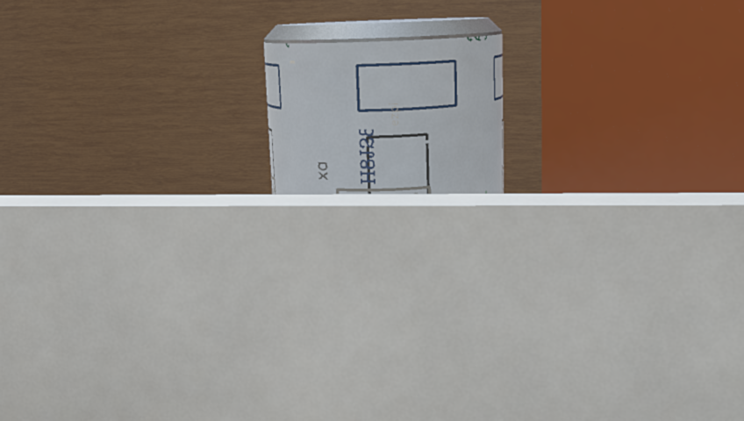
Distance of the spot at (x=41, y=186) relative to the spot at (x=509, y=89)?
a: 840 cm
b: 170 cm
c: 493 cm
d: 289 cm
b
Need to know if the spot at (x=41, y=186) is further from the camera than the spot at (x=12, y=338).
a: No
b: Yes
b
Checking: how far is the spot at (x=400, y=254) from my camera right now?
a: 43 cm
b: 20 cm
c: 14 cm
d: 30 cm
b
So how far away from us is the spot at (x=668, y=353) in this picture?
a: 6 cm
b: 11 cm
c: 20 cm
c
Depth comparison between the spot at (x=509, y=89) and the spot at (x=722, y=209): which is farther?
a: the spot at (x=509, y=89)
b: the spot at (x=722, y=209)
a
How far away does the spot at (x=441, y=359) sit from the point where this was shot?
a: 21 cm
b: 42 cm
a
